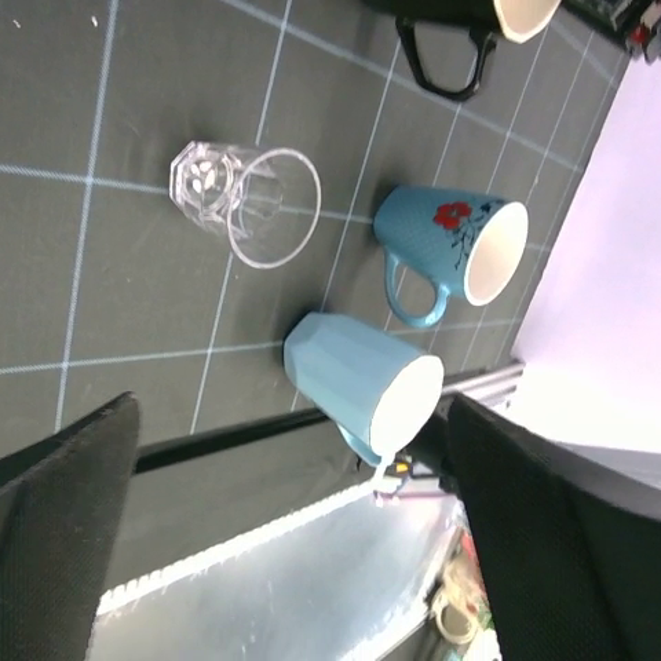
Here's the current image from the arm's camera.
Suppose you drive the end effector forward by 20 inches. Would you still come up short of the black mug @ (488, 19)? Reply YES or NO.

NO.

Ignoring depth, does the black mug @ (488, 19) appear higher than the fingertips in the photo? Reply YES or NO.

YES.

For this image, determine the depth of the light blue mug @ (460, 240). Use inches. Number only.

15.3

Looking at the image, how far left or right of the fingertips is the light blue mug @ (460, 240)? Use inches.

right by 4.6

